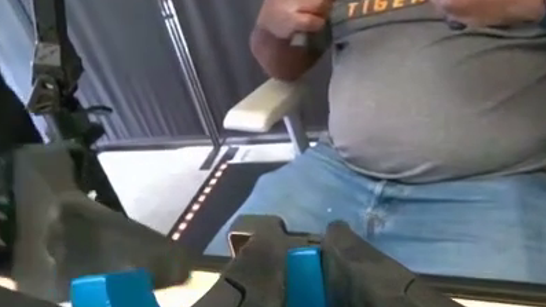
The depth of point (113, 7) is 213.1 cm.
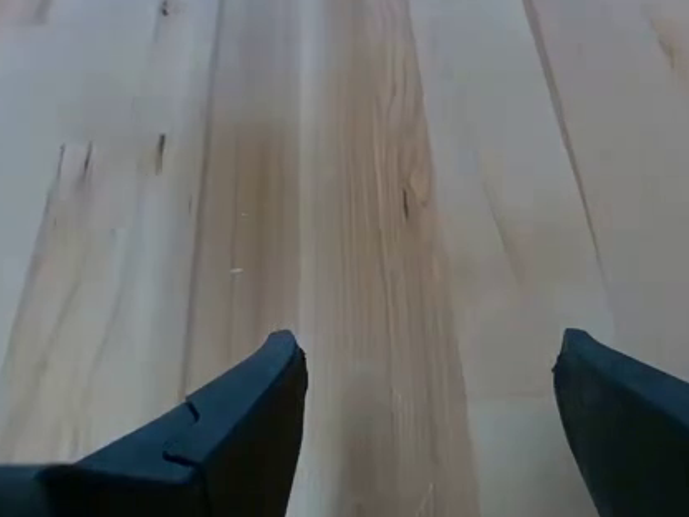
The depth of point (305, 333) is 15.2 cm.
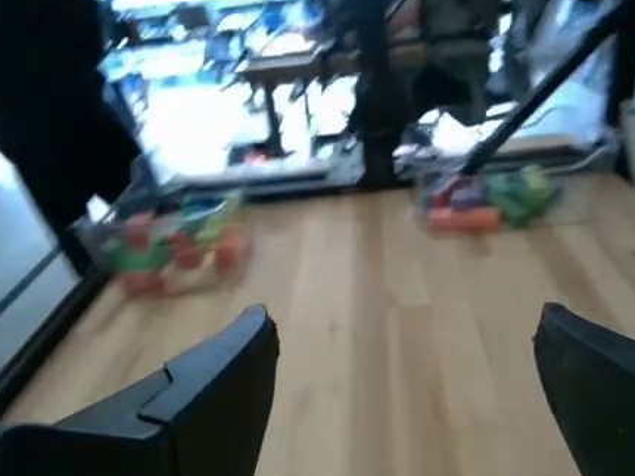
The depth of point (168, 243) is 58.3 cm.
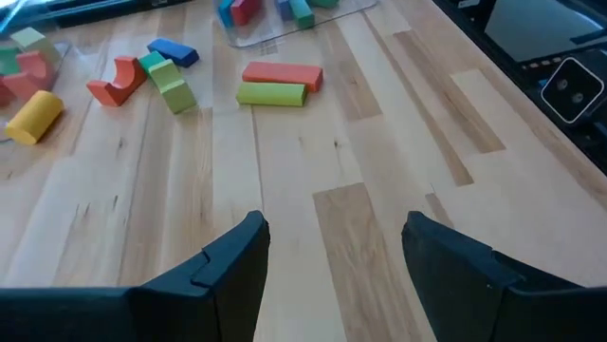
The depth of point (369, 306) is 20.6 cm.
